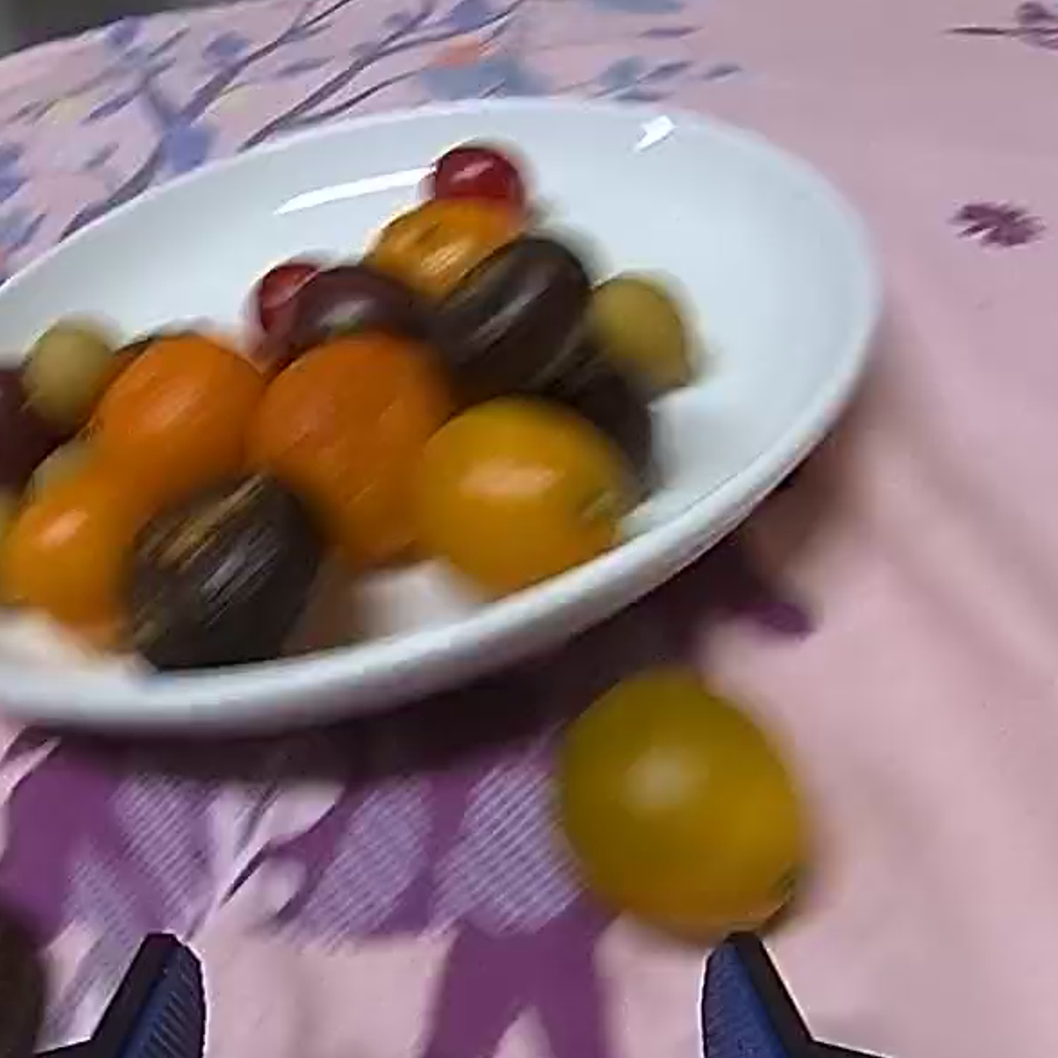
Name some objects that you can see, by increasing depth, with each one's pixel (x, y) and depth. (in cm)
1. small orange fruit: [513, 493]; 18.4 cm
2. small orange fruit: [348, 423]; 20.8 cm
3. small orange fruit: [173, 420]; 22.5 cm
4. dark purple grape: [337, 301]; 23.4 cm
5. small orange fruit: [432, 245]; 26.0 cm
6. red cherry tomato: [466, 171]; 30.1 cm

